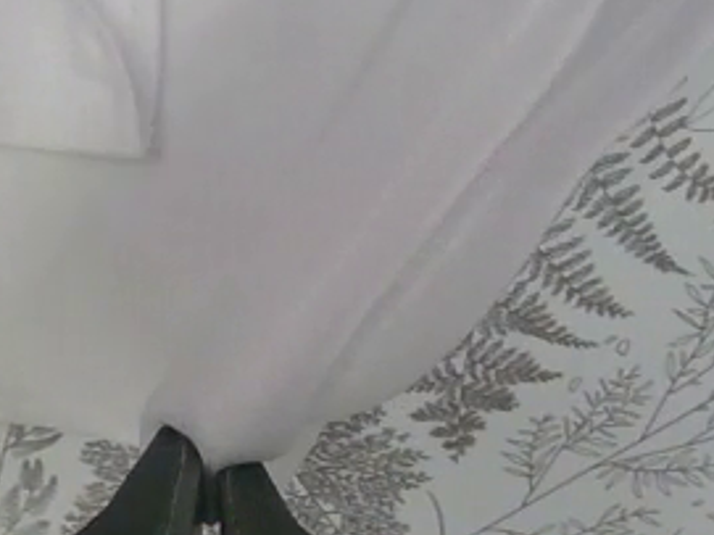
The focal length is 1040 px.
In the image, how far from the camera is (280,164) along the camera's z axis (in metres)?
0.260

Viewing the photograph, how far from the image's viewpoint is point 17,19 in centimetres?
24.2

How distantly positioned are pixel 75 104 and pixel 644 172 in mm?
145

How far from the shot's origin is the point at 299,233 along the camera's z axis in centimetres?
26.1

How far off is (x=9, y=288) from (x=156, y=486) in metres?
0.178

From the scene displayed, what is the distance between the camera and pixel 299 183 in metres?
0.260

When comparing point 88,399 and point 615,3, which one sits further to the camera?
point 88,399

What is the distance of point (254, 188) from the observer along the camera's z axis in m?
0.263

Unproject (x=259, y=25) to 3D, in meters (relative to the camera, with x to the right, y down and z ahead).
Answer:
(-0.024, -0.057, 0.248)

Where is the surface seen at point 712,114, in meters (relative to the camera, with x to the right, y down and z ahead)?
(0.087, -0.037, 0.271)

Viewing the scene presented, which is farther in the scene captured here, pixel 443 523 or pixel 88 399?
pixel 443 523

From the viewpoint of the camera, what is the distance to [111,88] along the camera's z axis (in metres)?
0.250

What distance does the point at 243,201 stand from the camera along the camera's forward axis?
0.867ft

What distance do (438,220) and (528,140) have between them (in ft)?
0.092

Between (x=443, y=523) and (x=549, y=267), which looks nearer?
(x=549, y=267)

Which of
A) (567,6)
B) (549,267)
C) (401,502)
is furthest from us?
(401,502)

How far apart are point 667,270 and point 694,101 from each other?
1.81 inches

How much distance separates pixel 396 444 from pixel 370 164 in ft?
0.310

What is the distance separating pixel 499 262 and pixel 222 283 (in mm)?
71

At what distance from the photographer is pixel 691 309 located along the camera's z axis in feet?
0.966

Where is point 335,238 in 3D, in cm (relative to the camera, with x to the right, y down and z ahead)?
(-0.6, -0.7, 25.6)

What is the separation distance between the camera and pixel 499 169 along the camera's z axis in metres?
0.256

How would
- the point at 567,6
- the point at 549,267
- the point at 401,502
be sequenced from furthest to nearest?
1. the point at 401,502
2. the point at 549,267
3. the point at 567,6
